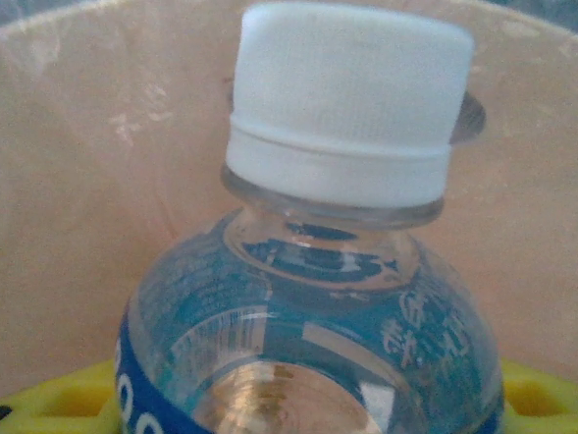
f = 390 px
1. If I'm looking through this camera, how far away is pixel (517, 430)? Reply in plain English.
Looks like 0.056 m.
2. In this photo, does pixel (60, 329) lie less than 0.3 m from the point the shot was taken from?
Yes
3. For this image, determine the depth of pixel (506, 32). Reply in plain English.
It's 0.101 m away.
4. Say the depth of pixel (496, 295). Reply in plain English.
Its depth is about 0.164 m.
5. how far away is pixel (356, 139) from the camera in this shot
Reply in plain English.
0.072 m or so.
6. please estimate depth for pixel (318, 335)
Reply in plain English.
About 0.064 m from the camera.
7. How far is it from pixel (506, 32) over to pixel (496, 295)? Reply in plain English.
0.108 m or so.
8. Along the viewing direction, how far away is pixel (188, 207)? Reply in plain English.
Somewhere near 0.152 m.
